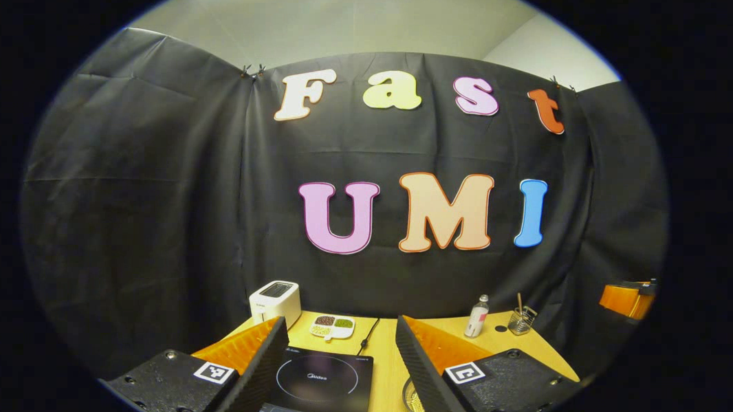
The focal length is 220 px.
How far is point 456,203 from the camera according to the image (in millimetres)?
783

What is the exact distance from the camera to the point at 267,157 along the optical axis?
3.041 feet

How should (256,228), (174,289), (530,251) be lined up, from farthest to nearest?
(256,228)
(530,251)
(174,289)

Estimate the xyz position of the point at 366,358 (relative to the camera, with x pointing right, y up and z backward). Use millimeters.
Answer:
(15, -473, -471)

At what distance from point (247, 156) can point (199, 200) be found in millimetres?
358

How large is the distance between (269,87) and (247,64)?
14.22 inches

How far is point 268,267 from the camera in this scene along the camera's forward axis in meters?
0.905

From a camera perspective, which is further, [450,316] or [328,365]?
[450,316]

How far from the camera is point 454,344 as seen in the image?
0.098 metres

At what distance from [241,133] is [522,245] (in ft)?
4.715

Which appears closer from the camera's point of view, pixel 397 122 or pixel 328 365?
pixel 328 365

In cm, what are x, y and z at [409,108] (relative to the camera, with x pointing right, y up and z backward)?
(18.7, 46.2, -82.5)

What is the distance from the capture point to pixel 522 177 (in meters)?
0.739

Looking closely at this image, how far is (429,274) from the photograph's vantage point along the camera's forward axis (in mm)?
799

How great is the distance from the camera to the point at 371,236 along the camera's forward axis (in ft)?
2.746

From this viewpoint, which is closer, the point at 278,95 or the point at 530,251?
the point at 530,251

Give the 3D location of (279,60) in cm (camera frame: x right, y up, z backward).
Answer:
(-48.9, 103.2, -98.5)

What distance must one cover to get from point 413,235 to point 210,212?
844 millimetres

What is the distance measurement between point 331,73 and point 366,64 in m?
0.179

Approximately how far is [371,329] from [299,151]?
0.876m

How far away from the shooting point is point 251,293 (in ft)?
2.987

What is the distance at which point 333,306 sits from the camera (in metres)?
0.853

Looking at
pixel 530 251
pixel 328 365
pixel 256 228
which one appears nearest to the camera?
pixel 328 365
